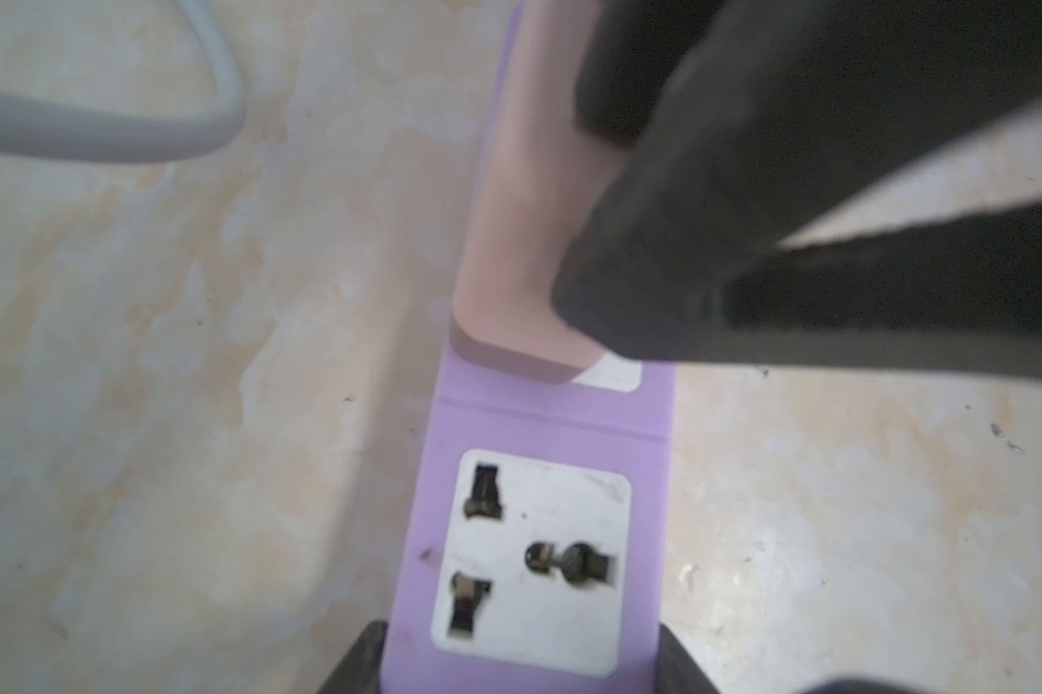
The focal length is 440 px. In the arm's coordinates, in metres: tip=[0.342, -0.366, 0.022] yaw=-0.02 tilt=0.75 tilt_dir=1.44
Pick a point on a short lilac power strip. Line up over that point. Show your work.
Short lilac power strip: at (520, 657)
Going straight down, the gripper lands at: (495, 618)
Gap right in the image ≈ 0.001 m
Gap up in the image ≈ 0.001 m
Image right, in the arm's axes = (cos(yaw), sin(yaw)) = (cos(-0.02), sin(-0.02)) = (1.000, -0.020)
Image up, in the arm's axes = (-sin(yaw), cos(yaw)) = (0.020, 1.000)
Move = gap right · image right + gap up · image up = 0.001 · (1.000, -0.020) + 0.001 · (0.020, 1.000) = (0.001, 0.001) m
New position = tip + move = (0.342, -0.366) + (0.001, 0.001) = (0.343, -0.365) m
Length of the move = √(0.001² + 0.001²) = 0.001 m
Lined up to begin with (within 0.02 m)? 0.001 < 0.02, so yes
